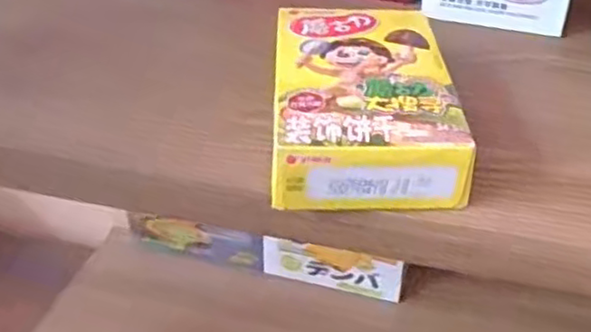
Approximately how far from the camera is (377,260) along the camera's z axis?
660 mm

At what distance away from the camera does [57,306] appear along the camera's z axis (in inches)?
27.51

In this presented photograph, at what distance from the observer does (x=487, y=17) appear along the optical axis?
16.72 inches

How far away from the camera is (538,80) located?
389 millimetres

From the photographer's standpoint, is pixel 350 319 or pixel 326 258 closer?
pixel 326 258

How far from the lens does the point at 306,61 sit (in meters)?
0.325

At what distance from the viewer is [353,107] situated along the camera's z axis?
0.966 feet

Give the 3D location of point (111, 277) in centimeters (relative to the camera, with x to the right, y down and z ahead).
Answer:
(-18.6, 11.3, 74.7)

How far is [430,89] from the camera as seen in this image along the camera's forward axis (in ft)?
1.003

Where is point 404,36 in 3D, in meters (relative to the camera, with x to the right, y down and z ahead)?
(0.059, -0.069, 0.345)

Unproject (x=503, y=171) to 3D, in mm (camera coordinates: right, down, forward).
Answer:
(101, 3, 311)

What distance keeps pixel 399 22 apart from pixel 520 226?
0.134 meters

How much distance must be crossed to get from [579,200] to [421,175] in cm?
8.5

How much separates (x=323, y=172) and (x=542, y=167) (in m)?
0.116

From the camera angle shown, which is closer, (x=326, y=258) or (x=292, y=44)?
(x=292, y=44)

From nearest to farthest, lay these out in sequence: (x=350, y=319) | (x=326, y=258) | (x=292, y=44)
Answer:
(x=292, y=44)
(x=326, y=258)
(x=350, y=319)

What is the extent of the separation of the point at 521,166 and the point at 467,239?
0.179 feet

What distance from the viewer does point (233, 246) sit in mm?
727

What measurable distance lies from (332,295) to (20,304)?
32.1cm

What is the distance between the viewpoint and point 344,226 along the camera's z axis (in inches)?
12.07

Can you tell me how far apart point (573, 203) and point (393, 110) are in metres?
0.099

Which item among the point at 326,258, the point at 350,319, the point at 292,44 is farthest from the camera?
the point at 350,319
